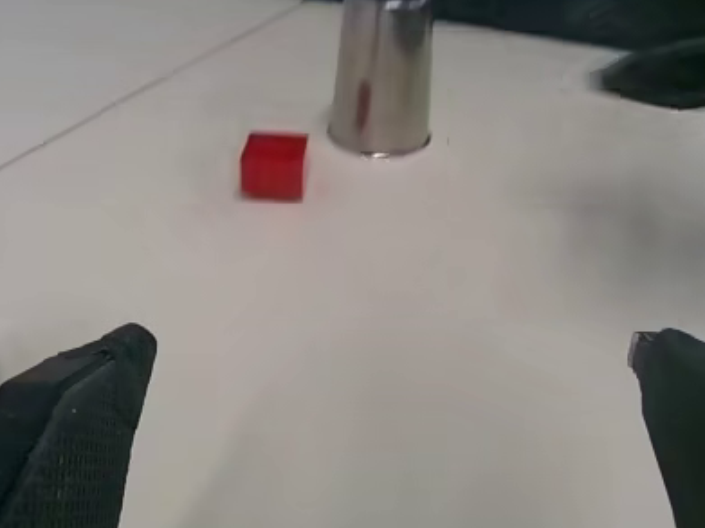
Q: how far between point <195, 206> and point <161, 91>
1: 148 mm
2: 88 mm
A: 1: 148 mm
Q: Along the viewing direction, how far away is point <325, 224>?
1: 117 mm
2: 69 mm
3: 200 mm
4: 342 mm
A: 4: 342 mm
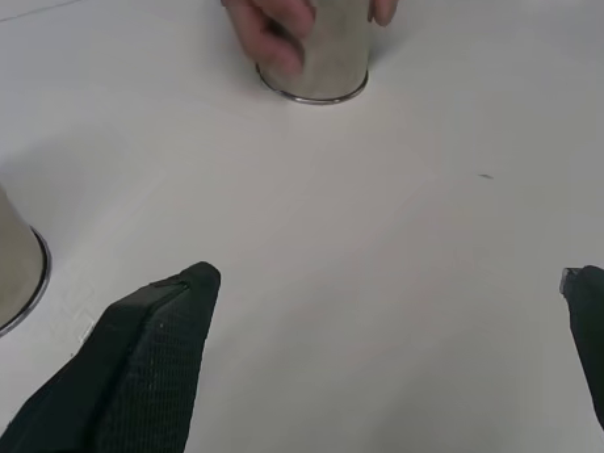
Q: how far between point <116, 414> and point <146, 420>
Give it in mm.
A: 8 mm.
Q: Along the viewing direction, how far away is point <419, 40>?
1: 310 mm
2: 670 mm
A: 1: 310 mm
